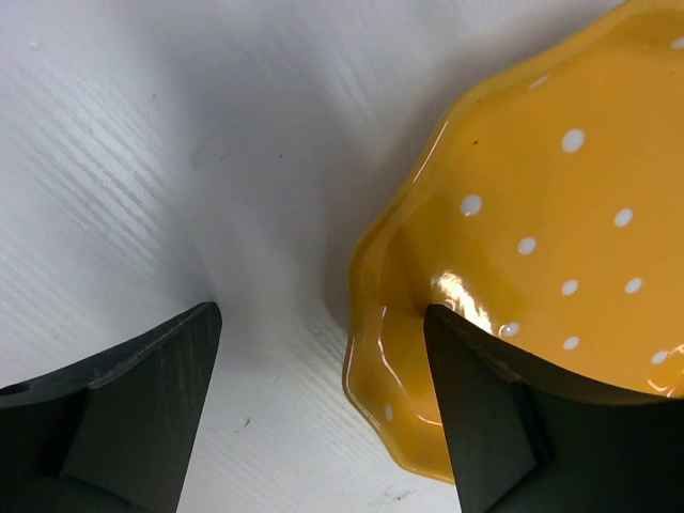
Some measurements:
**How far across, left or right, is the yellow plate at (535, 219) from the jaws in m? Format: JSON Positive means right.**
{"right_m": 0.074}

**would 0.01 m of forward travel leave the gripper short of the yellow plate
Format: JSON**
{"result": true}

